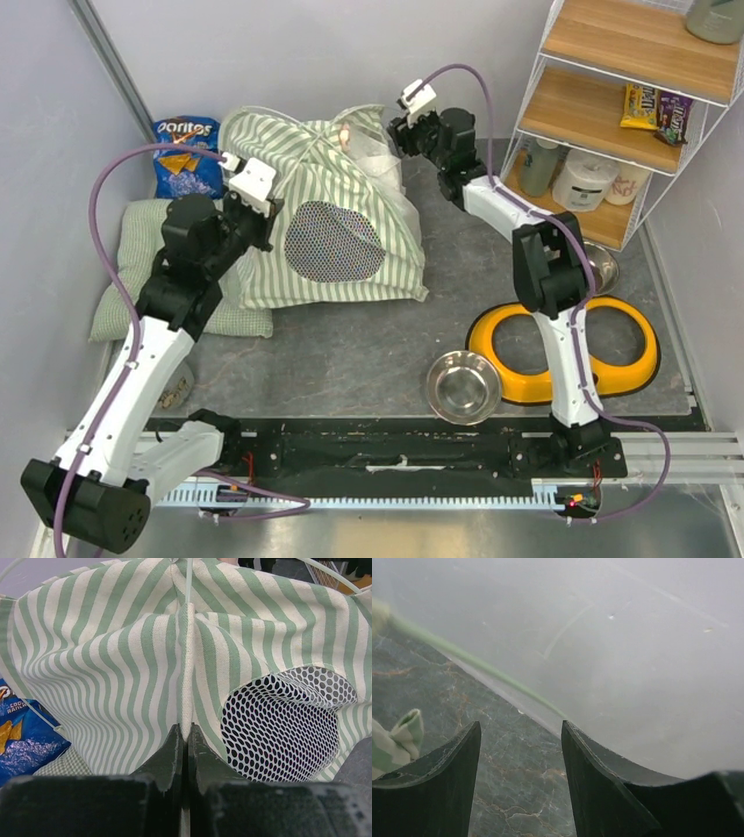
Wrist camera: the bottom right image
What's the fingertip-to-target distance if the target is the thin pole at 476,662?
Looks like 26.5 centimetres.
